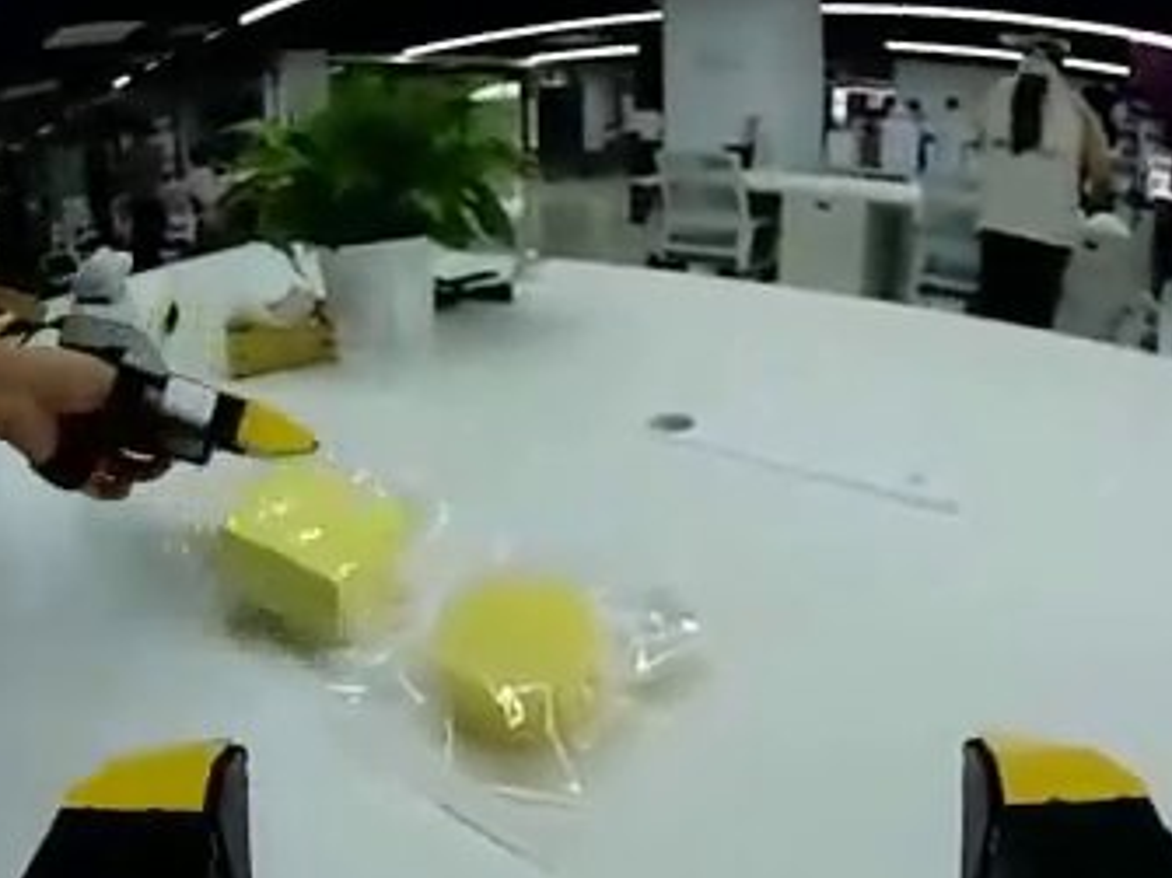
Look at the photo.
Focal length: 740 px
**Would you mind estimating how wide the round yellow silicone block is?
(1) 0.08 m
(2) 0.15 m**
1

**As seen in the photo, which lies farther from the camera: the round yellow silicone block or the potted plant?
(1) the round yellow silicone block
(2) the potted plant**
2

